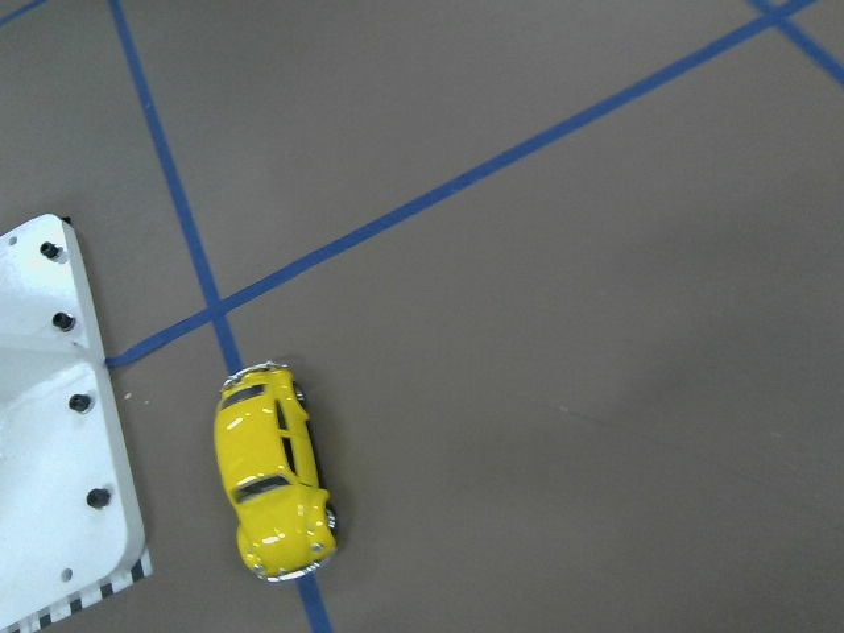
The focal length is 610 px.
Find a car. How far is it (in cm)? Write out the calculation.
Position in the image: (271, 478)
Endpoints: (245, 370), (298, 577)
Apparent size = √((298 - 245)² + (577 - 370)²) = 214 px
Actual size ≈ 10.6 cm
Distance = focal length × actual size / apparent size = 610 × 10.6 / 214 = 30.2 cm
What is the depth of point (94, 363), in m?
0.35
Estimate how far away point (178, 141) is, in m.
0.41
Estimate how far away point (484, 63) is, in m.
0.38
